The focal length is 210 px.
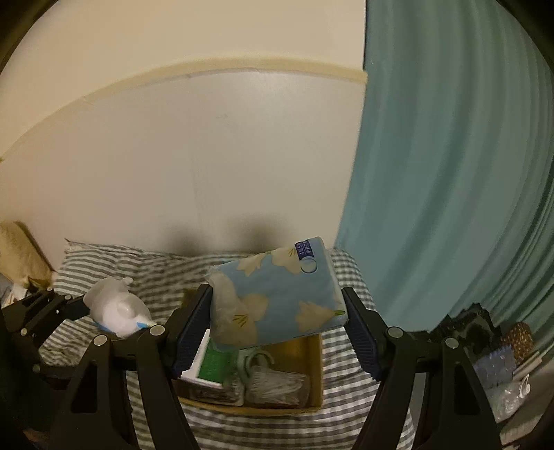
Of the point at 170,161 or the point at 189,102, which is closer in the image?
the point at 189,102

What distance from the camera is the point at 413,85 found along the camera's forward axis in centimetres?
33.0

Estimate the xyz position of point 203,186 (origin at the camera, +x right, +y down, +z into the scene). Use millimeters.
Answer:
(-154, -95, 417)

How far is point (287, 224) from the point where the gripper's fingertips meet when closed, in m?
0.359

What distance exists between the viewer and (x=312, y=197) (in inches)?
17.57

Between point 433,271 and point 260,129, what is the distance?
792mm

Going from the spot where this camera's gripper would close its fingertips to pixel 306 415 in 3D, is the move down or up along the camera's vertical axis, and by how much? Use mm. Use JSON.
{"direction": "down", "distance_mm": 249}

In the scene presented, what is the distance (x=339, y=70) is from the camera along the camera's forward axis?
0.952 feet

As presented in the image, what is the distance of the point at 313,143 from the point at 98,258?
59.5 cm

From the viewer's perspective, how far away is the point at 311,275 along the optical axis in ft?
0.358

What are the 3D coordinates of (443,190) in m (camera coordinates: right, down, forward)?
(0.493, -0.126, 0.496)

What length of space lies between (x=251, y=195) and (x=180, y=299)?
26.9 centimetres

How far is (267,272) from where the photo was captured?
0.113 m

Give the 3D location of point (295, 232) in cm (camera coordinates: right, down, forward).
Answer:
(3.8, 0.1, 50.0)

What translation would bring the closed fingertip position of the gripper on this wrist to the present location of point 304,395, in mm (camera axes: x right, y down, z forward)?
(36, 203, 118)

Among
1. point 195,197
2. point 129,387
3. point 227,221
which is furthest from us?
point 227,221

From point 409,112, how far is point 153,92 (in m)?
0.546

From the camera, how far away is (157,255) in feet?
1.628

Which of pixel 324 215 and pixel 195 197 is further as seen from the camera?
pixel 324 215

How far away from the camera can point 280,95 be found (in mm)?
320

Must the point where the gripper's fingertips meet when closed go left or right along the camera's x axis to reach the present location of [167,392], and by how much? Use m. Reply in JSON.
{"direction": "left", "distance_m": 0.035}

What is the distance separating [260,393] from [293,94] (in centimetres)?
48.9

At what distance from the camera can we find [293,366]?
1.042 feet

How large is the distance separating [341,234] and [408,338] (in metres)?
0.465

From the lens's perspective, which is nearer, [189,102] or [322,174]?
[189,102]

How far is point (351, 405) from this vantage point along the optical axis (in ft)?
0.806

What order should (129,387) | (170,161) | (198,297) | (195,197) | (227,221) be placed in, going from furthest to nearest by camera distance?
(227,221) → (195,197) → (170,161) → (129,387) → (198,297)
